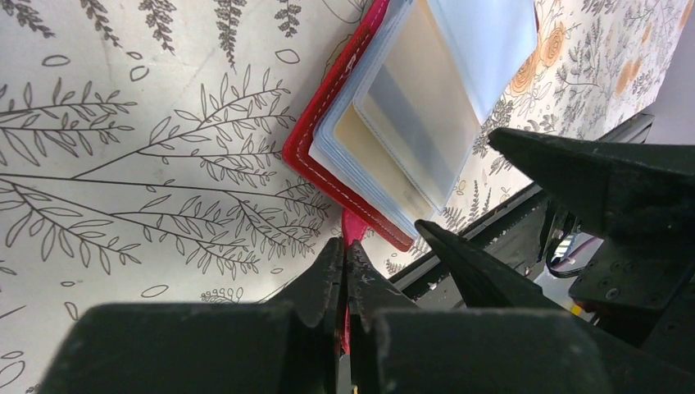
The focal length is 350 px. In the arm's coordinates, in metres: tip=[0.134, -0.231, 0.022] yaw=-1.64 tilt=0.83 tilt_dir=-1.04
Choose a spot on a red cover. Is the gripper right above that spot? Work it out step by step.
Red cover: pixel (295, 149)
Spot straight below the gripper: (323, 232)
Error right in the picture ~ -0.019 m
Error up in the picture ~ 0.044 m
Picture right, in the arm's axes = (cos(yaw), sin(yaw)) = (cos(-1.64), sin(-1.64)) = (-0.069, -0.998)
Picture up, in the arm's axes = (-sin(yaw), cos(yaw)) = (0.998, -0.069)
Move = error right * picture right + error up * picture up = -0.019 * (-0.069, -0.998) + 0.044 * (0.998, -0.069) = (0.045, 0.016) m
Target = tip + move = (0.134, -0.231) + (0.045, 0.016) = (0.179, -0.215) m
Length of the move = sqrt(0.045**2 + 0.016**2) = 0.048 m
Lined up (within 0.02 m)? 0.048 >= 0.02, so no
